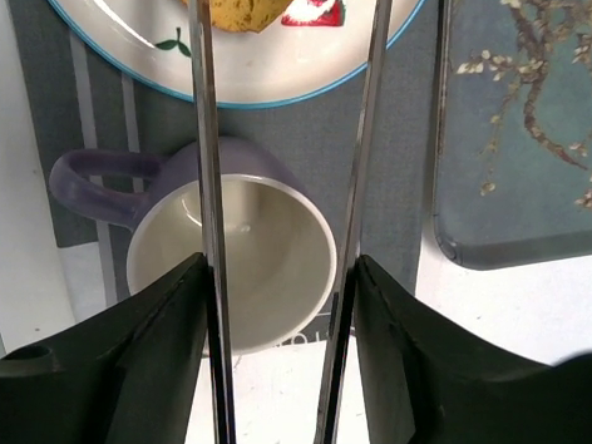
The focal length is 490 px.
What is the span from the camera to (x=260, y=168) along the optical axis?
0.197m

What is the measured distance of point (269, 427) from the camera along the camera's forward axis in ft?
1.226

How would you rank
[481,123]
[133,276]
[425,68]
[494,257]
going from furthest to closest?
[494,257]
[481,123]
[425,68]
[133,276]

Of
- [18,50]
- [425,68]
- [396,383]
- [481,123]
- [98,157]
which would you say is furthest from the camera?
[481,123]

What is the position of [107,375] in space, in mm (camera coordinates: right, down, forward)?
(-27, 22, 71)

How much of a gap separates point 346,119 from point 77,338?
0.220 meters

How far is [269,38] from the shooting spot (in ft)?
0.824

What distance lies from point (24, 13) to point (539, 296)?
1.254 ft

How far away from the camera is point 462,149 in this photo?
1.004 ft

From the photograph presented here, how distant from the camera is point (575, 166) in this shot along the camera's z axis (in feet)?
1.072

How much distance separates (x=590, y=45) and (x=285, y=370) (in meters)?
0.291

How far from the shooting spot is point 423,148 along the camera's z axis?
0.957ft

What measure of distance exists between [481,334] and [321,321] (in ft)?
0.449

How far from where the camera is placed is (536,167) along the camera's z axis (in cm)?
32.1

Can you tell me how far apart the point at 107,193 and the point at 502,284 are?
290mm

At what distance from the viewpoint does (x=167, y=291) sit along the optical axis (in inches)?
4.32

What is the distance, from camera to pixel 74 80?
9.65 inches

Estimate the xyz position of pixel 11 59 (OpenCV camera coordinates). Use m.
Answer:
(-0.141, -0.081, 0.242)

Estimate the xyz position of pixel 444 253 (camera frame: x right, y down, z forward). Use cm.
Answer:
(9.7, 2.1, 32.1)

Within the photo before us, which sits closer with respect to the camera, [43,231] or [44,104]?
[44,104]

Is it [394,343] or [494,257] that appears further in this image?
[494,257]

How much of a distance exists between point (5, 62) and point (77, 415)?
0.239m

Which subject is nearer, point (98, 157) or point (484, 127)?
point (98, 157)
